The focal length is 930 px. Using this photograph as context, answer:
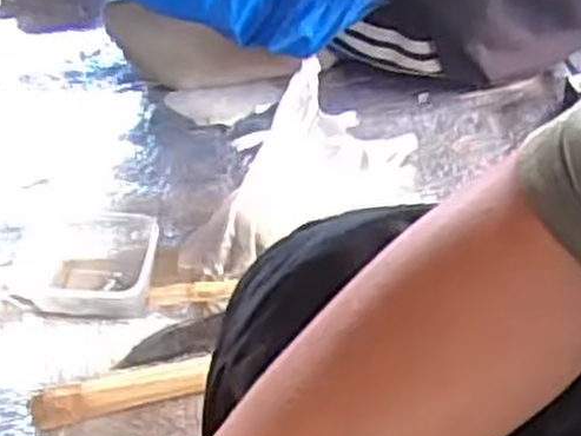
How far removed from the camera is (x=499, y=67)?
0.849 metres

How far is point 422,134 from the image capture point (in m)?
0.834

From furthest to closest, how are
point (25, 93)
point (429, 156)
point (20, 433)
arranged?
point (25, 93), point (429, 156), point (20, 433)

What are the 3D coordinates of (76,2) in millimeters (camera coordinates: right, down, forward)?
(-238, -239, 1028)

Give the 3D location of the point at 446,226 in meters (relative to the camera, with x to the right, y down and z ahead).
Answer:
(0.059, 0.003, 0.359)

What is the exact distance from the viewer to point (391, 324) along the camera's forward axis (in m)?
0.347

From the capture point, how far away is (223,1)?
0.817 m

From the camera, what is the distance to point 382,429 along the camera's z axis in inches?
13.49

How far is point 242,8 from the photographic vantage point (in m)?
0.819

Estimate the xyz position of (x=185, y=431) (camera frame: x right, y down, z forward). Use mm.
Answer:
(-72, 146, 637)

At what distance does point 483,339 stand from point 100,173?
55.5cm

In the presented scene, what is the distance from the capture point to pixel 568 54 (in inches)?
33.98

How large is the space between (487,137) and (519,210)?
49.4cm

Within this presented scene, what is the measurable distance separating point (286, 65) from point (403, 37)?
0.123 m

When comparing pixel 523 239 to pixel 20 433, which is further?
pixel 20 433

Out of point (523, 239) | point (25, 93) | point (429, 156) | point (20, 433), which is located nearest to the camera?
point (523, 239)

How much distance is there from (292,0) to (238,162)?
0.150 metres

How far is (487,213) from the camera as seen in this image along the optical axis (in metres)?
0.352

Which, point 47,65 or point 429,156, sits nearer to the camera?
point 429,156

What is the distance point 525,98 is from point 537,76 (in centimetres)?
2.5

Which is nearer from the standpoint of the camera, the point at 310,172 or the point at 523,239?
the point at 523,239

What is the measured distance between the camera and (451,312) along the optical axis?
1.129ft

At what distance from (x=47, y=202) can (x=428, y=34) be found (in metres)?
0.366
